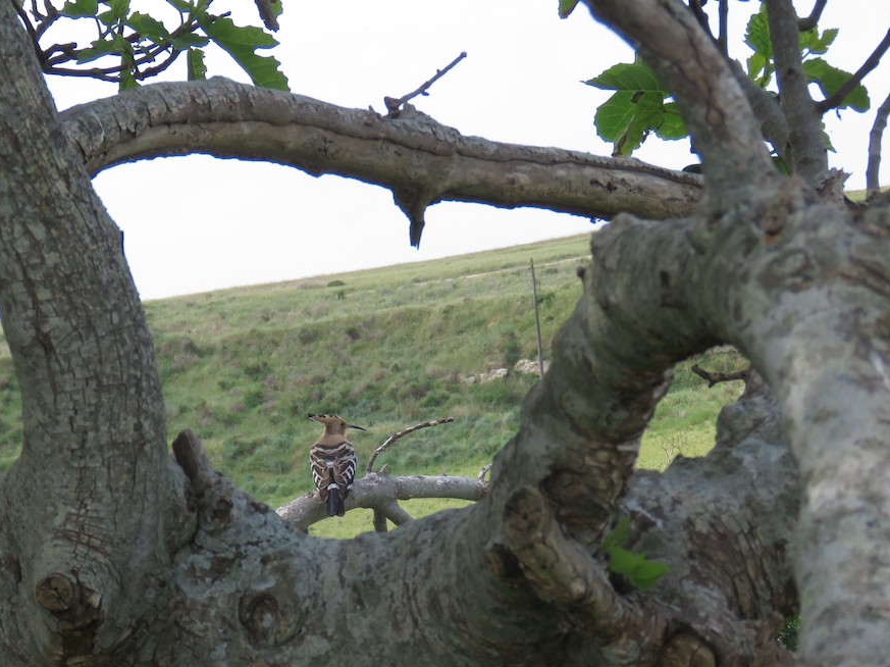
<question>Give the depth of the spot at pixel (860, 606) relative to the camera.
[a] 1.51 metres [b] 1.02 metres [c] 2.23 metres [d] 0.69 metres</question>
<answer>a</answer>
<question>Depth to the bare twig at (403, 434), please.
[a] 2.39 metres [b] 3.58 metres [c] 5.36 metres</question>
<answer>b</answer>
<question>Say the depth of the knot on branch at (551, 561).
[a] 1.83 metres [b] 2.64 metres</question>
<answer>a</answer>
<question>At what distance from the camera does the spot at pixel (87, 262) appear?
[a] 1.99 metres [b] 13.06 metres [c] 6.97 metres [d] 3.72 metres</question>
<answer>a</answer>
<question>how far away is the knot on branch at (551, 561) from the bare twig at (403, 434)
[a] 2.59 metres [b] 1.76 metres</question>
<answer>b</answer>
